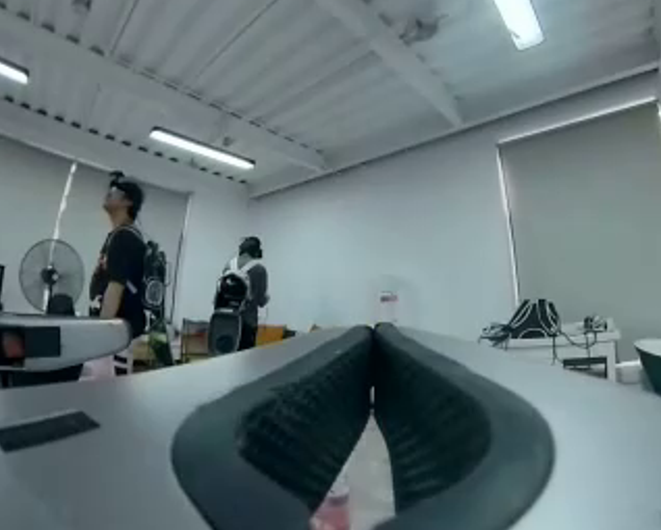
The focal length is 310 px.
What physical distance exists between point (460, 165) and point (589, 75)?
1.667 meters

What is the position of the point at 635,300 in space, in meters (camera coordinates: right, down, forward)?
(2.579, 0.508, 2.100)

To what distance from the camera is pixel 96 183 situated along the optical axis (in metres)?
4.317

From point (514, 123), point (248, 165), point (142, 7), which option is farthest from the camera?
point (248, 165)

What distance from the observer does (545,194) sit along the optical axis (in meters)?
2.630

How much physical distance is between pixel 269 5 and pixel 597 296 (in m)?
3.703

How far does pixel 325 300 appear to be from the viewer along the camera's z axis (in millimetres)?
4545

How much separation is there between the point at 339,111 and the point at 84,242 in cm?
424.4

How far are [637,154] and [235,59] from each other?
3892mm

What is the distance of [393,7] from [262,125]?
2.318 m

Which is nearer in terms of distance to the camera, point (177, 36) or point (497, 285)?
point (177, 36)

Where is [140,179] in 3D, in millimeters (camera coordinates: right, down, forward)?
(-3062, -1183, 4575)

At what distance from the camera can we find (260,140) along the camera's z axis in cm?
366.2

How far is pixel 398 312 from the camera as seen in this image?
3703 mm

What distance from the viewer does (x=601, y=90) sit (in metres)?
2.101

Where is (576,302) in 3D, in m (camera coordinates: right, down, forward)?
(2.200, 0.479, 2.462)

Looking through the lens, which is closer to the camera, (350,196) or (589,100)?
(589,100)

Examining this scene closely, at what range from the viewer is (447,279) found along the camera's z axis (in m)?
3.312

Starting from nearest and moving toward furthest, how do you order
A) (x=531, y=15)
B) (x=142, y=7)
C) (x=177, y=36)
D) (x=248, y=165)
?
1. (x=531, y=15)
2. (x=142, y=7)
3. (x=177, y=36)
4. (x=248, y=165)

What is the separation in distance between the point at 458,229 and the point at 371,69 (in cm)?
192.3

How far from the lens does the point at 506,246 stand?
2.895 metres

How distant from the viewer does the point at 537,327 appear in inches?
83.24

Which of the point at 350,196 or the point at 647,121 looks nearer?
the point at 647,121
